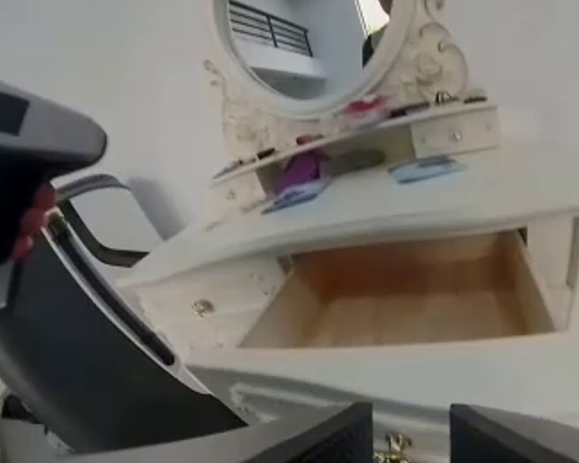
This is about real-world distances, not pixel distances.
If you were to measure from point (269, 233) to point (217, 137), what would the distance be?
551 mm

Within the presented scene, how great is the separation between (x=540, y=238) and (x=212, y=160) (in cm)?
87.1

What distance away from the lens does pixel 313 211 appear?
1.339ft

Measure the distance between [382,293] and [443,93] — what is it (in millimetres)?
432

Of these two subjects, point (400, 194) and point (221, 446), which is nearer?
point (221, 446)

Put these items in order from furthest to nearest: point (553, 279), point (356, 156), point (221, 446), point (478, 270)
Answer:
point (356, 156) > point (478, 270) > point (553, 279) > point (221, 446)

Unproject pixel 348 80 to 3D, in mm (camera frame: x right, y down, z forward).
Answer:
(119, -370, 624)

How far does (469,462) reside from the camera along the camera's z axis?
0.187ft

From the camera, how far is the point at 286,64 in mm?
684

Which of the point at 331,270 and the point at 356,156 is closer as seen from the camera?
the point at 331,270

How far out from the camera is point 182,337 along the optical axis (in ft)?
2.082

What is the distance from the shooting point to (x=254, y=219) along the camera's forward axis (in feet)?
1.724

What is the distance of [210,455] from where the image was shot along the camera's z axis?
0.214 feet

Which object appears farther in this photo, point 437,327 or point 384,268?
point 384,268

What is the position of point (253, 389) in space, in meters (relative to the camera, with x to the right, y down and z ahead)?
(-0.038, 0.129, 0.213)

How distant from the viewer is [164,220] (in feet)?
3.569

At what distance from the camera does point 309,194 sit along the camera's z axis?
52.2cm

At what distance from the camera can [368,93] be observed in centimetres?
58.6

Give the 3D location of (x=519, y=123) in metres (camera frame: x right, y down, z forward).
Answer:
(0.480, -0.275, 0.442)

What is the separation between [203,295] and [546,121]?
808 mm

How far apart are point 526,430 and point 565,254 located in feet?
0.998

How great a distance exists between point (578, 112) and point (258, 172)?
77.6 centimetres

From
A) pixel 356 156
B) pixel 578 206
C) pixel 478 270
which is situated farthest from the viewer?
pixel 356 156
